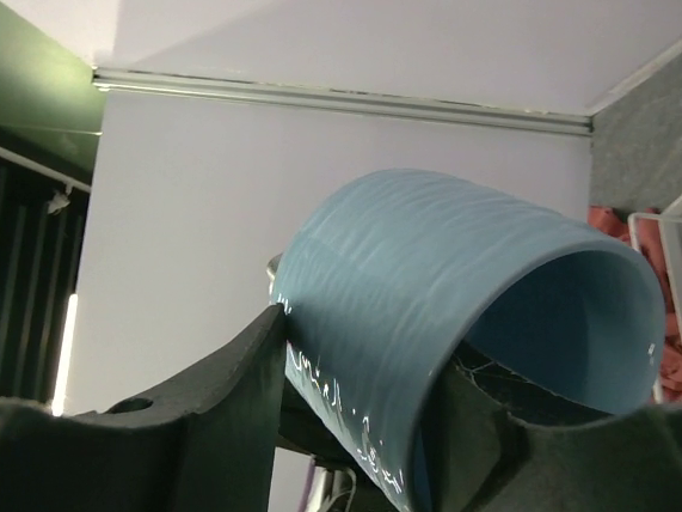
If I'm looking through this camera, how far away is the surface at [466, 123], in m? 0.880
Out of the surface at [77, 233] and the surface at [437, 459], which is closer in? surface at [437, 459]
Give me the range from the camera to the surface at [618, 352]. (Unit: m) 0.139
depth from camera for the surface at [108, 19]
(Unit: m) 0.722
Along the optical axis, what's the offset from the surface at [394, 364] to the surface at [460, 41], in m? 0.559
